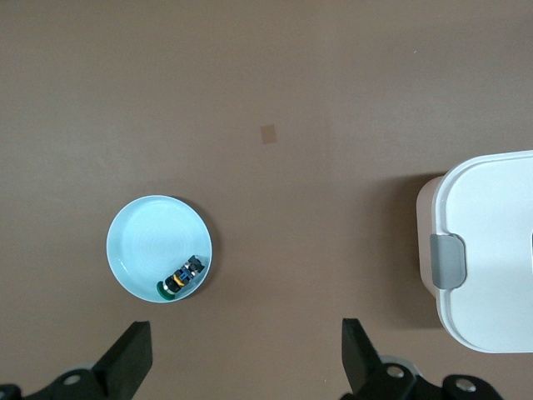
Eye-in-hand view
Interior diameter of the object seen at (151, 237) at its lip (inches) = 6.8
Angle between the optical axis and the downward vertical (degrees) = 6
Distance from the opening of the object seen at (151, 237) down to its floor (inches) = 0.6
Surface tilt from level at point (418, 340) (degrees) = 0
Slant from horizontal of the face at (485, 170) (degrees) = 2
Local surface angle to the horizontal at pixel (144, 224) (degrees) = 2
